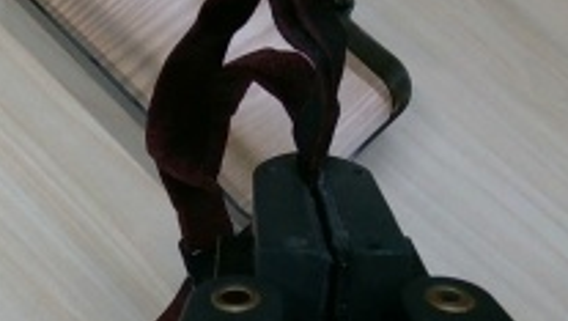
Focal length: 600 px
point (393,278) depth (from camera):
3 in
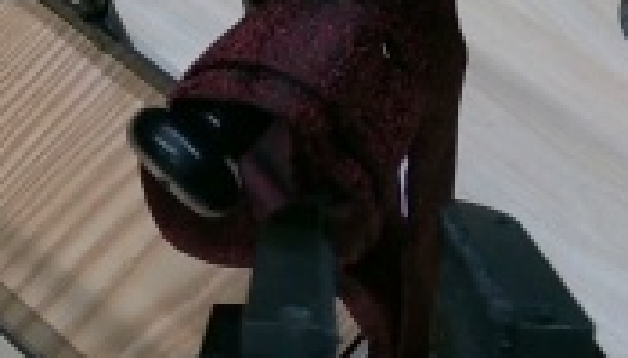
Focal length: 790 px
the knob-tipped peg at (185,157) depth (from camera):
3 in
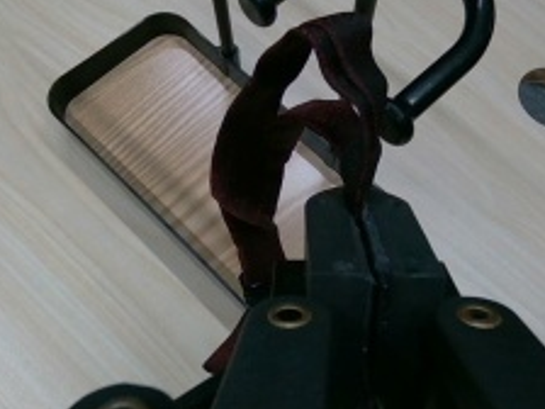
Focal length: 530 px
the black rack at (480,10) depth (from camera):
5 in
